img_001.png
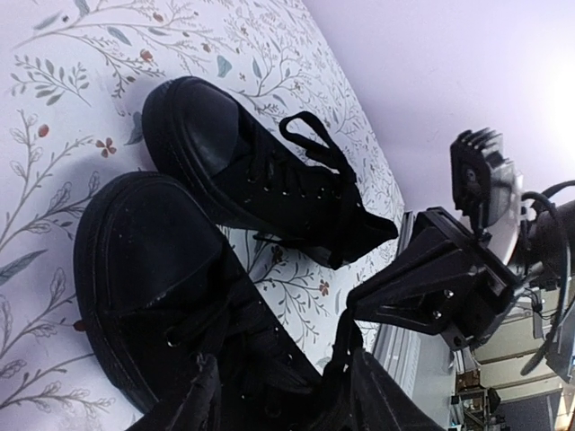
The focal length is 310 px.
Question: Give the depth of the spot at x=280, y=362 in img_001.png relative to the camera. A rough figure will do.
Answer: 0.14m

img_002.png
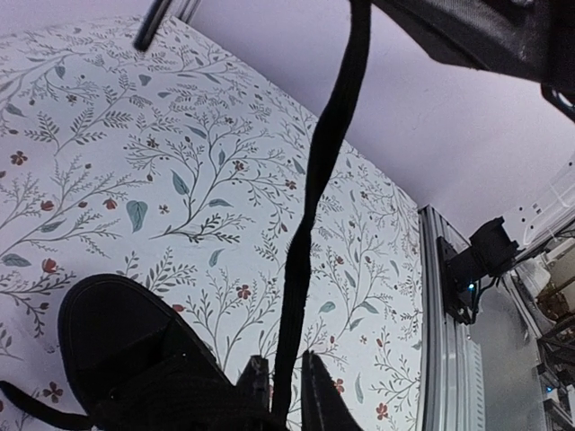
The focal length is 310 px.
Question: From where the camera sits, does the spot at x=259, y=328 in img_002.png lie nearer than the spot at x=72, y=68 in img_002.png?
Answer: Yes

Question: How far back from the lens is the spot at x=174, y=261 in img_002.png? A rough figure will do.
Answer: 0.24m

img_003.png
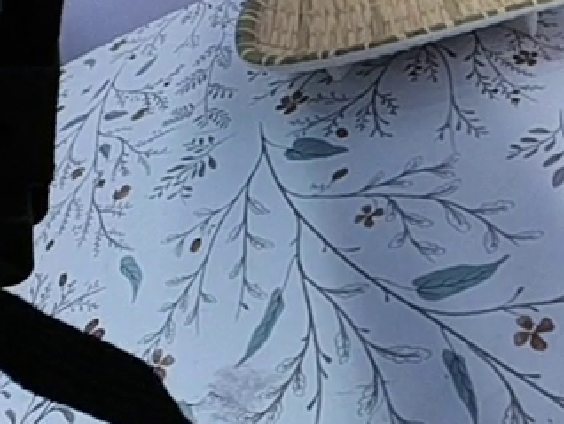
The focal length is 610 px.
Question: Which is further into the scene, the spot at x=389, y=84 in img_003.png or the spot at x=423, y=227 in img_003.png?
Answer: The spot at x=389, y=84 in img_003.png

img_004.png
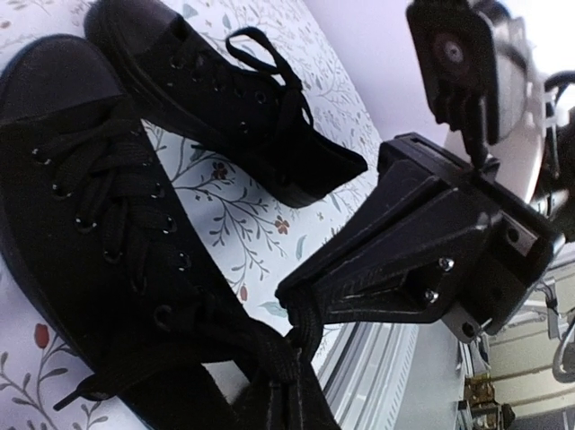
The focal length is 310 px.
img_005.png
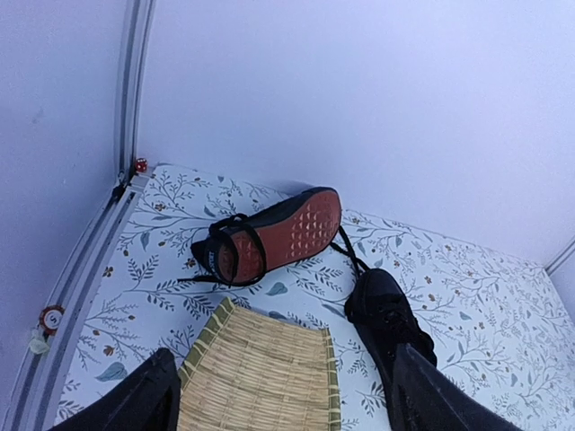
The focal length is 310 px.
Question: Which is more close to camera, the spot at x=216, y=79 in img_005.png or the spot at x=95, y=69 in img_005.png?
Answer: The spot at x=95, y=69 in img_005.png

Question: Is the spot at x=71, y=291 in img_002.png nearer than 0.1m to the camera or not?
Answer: No

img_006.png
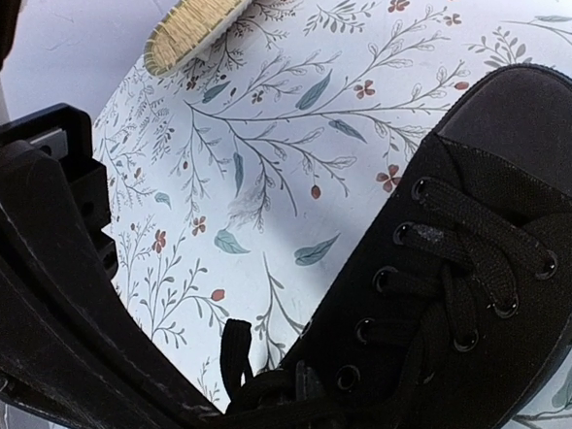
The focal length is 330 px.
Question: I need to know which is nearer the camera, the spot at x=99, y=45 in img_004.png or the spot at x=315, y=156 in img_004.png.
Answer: The spot at x=99, y=45 in img_004.png

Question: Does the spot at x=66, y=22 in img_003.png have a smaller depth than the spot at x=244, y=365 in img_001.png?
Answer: No

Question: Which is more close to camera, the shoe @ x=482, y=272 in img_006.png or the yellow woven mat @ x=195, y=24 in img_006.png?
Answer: The shoe

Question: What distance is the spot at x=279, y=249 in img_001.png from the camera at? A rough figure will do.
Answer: 0.25m

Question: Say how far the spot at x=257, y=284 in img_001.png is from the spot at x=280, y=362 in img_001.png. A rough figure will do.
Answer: 0.08m

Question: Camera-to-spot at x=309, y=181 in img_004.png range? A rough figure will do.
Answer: 0.25m

